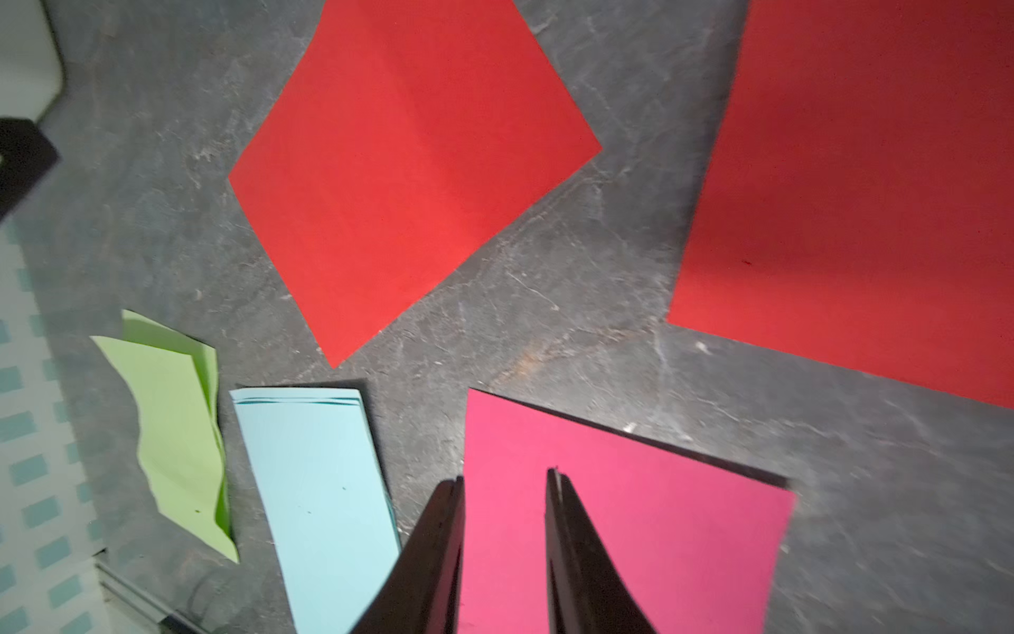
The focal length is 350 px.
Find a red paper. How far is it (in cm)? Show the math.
Location: (424, 128)
Endpoints: (310, 45), (475, 249)
Size in pixels = sqrt((475 - 310)^2 + (249 - 45)^2) = 262 px
Actual size ≈ 15.0 cm
Depth = focal length * actual size / size in pixels = 350 * 15.0 / 262 = 20.0 cm
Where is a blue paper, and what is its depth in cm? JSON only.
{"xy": [304, 428], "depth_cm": 26.3}
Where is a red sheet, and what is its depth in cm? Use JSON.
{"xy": [850, 254], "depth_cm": 12.4}
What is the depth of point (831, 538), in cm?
14.1
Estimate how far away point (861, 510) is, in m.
0.136
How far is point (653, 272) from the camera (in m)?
0.151
